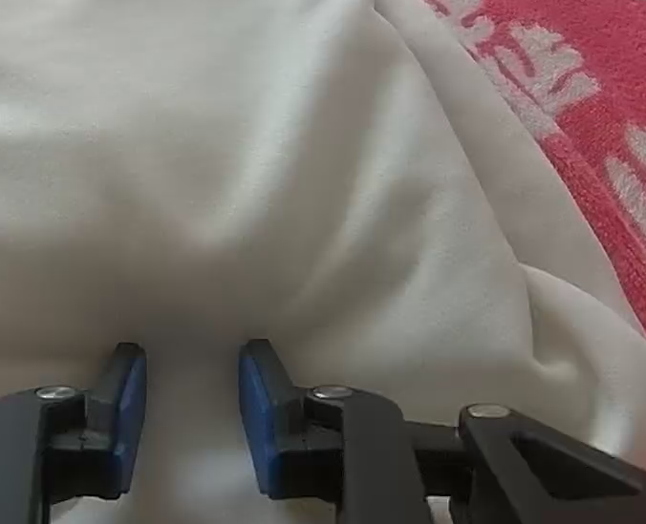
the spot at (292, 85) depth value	7.1 inches
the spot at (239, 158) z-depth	6.6 inches
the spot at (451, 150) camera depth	6.6 inches
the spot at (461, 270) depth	6.1 inches
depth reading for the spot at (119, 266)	5.8 inches
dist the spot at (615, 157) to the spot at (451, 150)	2.9 inches
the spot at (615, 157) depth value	8.2 inches
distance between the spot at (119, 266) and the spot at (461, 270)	2.9 inches
